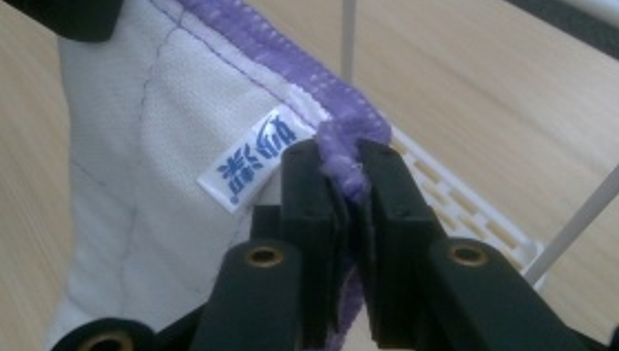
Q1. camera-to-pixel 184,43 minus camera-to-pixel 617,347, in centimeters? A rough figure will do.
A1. ~5 centimeters

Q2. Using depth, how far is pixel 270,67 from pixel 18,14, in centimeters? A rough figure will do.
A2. ~47 centimeters

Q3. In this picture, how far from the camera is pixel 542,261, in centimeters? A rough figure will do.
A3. ~26 centimeters

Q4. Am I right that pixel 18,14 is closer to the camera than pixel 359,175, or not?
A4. Nope

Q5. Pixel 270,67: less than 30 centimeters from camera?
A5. Yep

